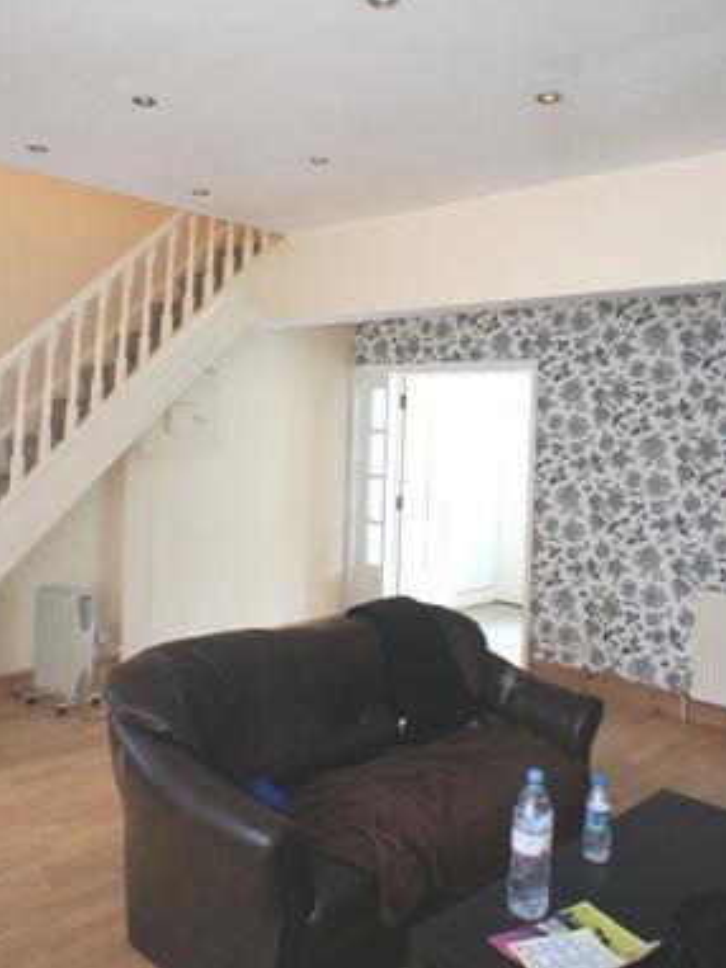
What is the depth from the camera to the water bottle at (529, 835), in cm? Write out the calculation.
Edge pixels: (535, 767), (526, 922)
True size across the line of sight ~ 34.9 cm
Apparent size = sqrt((535 - 526)**2 + (922 - 767)**2) = 155 px
Focal length ~ 1080 px
Depth = focal length * true size / apparent size = 1080 * 34.9 / 155 = 243.2 cm
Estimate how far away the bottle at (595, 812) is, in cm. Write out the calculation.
Edge pixels: (599, 770), (597, 865)
True size across the line of sight ~ 23.8 cm
Apparent size = sqrt((599 - 597)**2 + (865 - 770)**2) = 95 px
Depth = focal length * true size / apparent size = 1080 * 23.8 / 95 = 270.6 cm
